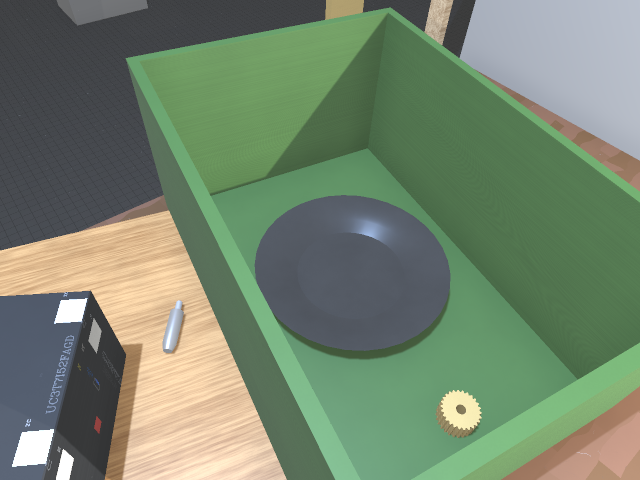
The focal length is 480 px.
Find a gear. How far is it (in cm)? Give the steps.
Position in the image: (458, 413)
Opposite edges: (444, 431), (471, 395)
Size in the image = √((471 − 444)² + (431 − 395)²) = 45 px
Real size ≈ 3.4 cm
Distance from the camera = focal length × real size ÷ size in the image = 480 × 3.4 ÷ 45 = 36.3 cm
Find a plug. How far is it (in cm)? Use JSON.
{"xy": [173, 328], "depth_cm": 40.6}
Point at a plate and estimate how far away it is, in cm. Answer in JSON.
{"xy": [352, 272], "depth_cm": 46.0}
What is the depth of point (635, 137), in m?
0.599
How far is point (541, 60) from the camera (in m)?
0.651
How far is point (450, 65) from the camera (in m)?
0.415
